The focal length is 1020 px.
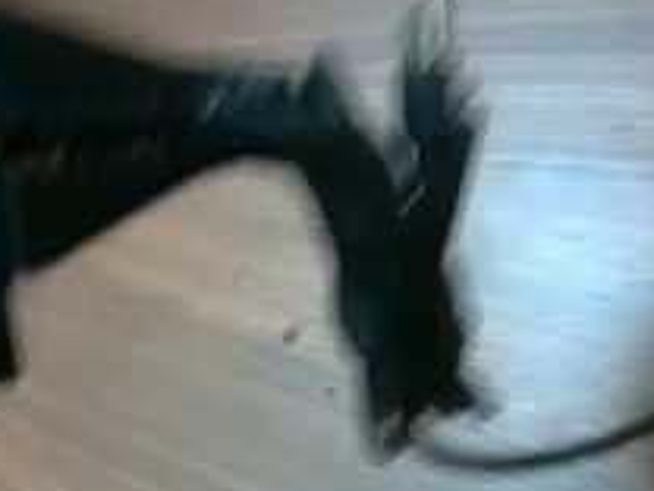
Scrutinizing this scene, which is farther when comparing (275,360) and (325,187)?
(275,360)

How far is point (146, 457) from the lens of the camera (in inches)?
20.50

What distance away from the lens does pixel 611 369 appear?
1.155ft

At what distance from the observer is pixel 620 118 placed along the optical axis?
38.3 centimetres

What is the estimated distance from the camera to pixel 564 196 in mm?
389

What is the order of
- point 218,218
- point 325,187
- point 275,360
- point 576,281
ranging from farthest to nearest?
point 218,218 > point 275,360 > point 576,281 > point 325,187

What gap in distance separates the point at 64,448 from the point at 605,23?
0.371m

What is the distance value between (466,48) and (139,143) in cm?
27.0

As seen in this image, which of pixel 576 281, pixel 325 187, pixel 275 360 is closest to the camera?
pixel 325 187

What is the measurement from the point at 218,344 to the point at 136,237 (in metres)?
0.113

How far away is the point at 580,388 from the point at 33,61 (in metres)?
0.236

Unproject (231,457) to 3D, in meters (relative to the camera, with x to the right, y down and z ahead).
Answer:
(-0.045, 0.100, 0.476)

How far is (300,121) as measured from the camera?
230 millimetres

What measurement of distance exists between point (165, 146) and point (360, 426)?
23.9 cm

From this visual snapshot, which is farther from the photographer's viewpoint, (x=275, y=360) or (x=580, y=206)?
(x=275, y=360)

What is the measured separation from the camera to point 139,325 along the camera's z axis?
562 millimetres

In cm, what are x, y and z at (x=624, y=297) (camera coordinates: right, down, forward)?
(10.4, 1.9, 35.8)

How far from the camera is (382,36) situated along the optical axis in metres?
0.492

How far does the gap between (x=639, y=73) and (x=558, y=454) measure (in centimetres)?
14.4

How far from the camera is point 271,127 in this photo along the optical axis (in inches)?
8.90

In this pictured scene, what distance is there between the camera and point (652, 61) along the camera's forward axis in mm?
381

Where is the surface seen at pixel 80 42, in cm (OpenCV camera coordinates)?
(-4.8, -3.9, 20.1)

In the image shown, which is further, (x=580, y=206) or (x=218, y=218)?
(x=218, y=218)
